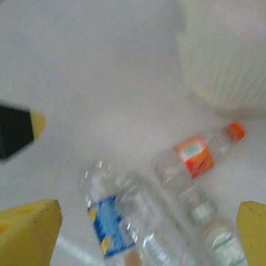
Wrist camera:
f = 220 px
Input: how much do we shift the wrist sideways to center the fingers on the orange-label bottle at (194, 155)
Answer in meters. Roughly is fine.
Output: right by 0.07 meters
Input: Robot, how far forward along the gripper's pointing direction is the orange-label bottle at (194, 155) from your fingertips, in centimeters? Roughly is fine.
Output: roughly 21 centimeters
